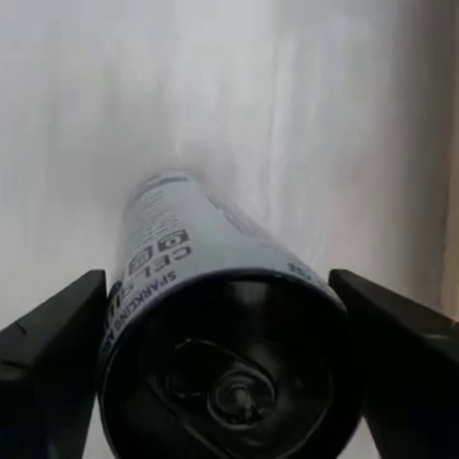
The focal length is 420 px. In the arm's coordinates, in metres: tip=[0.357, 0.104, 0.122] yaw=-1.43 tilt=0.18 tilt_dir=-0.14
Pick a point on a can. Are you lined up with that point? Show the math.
Can: pixel (222, 333)
Spot straight below the gripper: (220, 299)
Error right in the picture ~ -0.004 m
Error up in the picture ~ 0.004 m
Picture right, in the arm's axes = (cos(yaw), sin(yaw)) = (cos(-1.43), sin(-1.43)) = (0.140, -0.990)
Picture up, in the arm's axes = (-sin(yaw), cos(yaw)) = (0.990, 0.140)
Move = error right * picture right + error up * picture up = -0.004 * (0.140, -0.990) + 0.004 * (0.990, 0.140) = (0.003, 0.005) m
Goal = tip + move = (0.357, 0.104) + (0.003, 0.005) = (0.360, 0.109) m
Length of the move = sqrt(0.003**2 + 0.005**2) = 0.006 m
Lined up (within 0.02 m)? 0.006 < 0.02, so yes
